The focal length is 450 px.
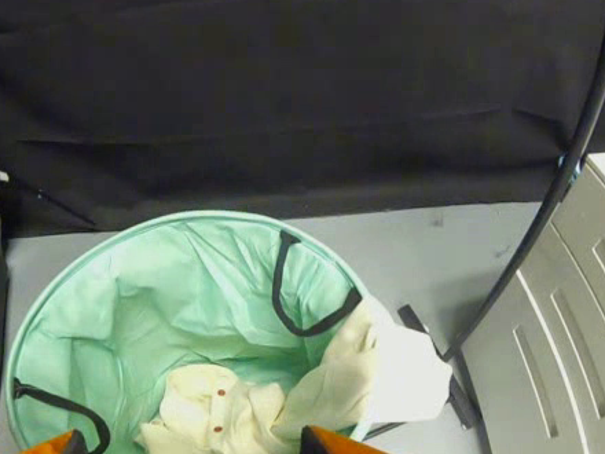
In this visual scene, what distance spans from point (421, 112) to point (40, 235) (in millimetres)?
1015

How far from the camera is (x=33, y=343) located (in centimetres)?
44.5

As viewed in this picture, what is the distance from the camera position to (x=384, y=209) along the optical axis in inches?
44.38

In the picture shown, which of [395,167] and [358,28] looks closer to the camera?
[358,28]

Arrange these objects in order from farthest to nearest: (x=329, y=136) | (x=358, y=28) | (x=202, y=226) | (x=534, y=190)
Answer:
(x=534, y=190), (x=329, y=136), (x=358, y=28), (x=202, y=226)

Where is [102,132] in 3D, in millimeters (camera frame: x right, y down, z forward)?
(-394, -223, 801)

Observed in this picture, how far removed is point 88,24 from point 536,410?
41.06 inches

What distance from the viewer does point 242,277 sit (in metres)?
0.595

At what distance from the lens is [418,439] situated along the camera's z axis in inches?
30.14

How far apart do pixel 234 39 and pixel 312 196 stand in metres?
0.481

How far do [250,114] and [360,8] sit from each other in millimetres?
323

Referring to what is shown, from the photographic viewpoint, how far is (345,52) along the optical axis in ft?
2.480

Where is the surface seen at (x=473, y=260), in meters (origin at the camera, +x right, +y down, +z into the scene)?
(0.449, 0.091, 1.074)

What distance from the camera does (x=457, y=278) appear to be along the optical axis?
41.06 inches

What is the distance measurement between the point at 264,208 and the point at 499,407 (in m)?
0.730

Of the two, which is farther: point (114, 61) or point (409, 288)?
point (409, 288)

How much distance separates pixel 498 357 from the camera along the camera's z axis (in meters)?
0.709

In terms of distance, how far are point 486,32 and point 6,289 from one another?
1323 millimetres

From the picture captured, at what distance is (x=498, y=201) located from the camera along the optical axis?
3.840 ft

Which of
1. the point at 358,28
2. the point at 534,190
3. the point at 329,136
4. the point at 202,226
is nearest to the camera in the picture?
the point at 202,226

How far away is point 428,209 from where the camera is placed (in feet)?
3.773

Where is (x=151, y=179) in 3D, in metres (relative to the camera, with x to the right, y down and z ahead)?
(-0.336, -0.125, 0.943)

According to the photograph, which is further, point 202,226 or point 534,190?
point 534,190
